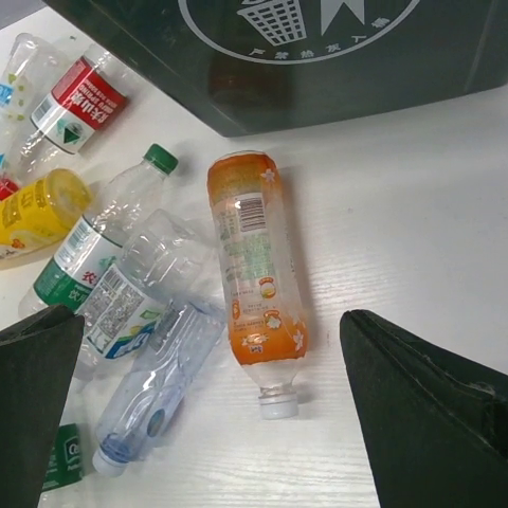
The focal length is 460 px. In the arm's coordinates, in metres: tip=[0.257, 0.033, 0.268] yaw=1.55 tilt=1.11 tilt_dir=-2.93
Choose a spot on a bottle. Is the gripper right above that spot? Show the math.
Bottle: at (265, 309)
Spot straight below the gripper: (344, 327)
Error right in the image ≈ -0.050 m
Error up in the image ≈ 0.013 m
Image right, in the arm's axes = (cos(yaw), sin(yaw)) = (cos(1.55), sin(1.55)) = (0.021, 1.000)
Image up, in the arm's axes = (-sin(yaw), cos(yaw)) = (-1.000, 0.021)
Move = error right × image right + error up × image up = -0.050 × (0.021, 1.000) + 0.013 × (-1.000, 0.021) = (-0.014, -0.050) m
Target = tip + move = (0.257, 0.033) + (-0.014, -0.050) = (0.243, -0.017) m
Distance to move = √((-0.014)² + (-0.050)²) = 0.052 m
Lined up (within 0.02 m)? 0.052 ≥ 0.02, so no
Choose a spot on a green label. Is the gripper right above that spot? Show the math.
Green label: at (66, 459)
Spot straight below the gripper: (344, 327)
Error right in the image ≈ -0.265 m
Error up in the image ≈ -0.128 m
Image right, in the arm's axes = (cos(yaw), sin(yaw)) = (cos(1.55), sin(1.55)) = (0.021, 1.000)
Image up, in the arm's axes = (-sin(yaw), cos(yaw)) = (-1.000, 0.021)
Move = error right × image right + error up × image up = -0.265 × (0.021, 1.000) + (-0.128) × (-1.000, 0.021) = (0.122, -0.268) m
Target = tip + move = (0.257, 0.033) + (0.122, -0.268) = (0.379, -0.235) m
Distance to move = √(0.122² + (-0.268)²) = 0.294 m
Lined up (within 0.02 m)? 0.294 ≥ 0.02, so no
